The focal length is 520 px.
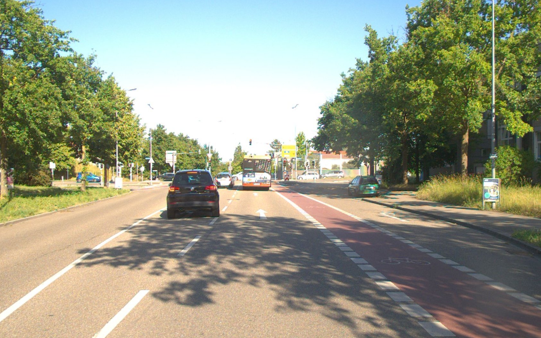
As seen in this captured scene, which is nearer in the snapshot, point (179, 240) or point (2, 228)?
point (179, 240)

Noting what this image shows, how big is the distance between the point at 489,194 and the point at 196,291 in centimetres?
1723

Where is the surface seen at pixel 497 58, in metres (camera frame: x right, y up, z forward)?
(12.37, 5.77, 28.06)

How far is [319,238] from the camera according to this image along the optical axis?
12605mm

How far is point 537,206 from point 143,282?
15366mm

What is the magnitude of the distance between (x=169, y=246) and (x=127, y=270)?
2.51 m

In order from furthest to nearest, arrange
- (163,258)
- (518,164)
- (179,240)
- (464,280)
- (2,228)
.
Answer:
(518,164) → (2,228) → (179,240) → (163,258) → (464,280)

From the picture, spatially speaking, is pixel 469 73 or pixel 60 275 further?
pixel 469 73

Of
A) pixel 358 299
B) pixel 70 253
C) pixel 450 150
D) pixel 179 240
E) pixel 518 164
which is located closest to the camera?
pixel 358 299

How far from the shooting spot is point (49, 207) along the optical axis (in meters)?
23.3

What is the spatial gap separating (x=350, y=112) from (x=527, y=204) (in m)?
26.3

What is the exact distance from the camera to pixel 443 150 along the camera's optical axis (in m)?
46.1

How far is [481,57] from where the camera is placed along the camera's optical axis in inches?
1113

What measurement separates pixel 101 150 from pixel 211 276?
41.6 meters

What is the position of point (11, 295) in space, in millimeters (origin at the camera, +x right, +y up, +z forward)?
(-3413, -1593, 6848)

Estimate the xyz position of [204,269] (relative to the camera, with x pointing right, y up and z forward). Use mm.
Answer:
(-1062, -1555, 8368)

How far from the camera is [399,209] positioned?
912 inches

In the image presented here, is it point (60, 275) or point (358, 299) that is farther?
point (60, 275)

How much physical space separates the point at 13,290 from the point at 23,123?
17926 mm

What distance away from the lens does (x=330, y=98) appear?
5549 centimetres

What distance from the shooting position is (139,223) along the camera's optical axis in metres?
16.9

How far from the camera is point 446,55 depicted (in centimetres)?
2631

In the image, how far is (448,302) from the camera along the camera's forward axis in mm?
6450
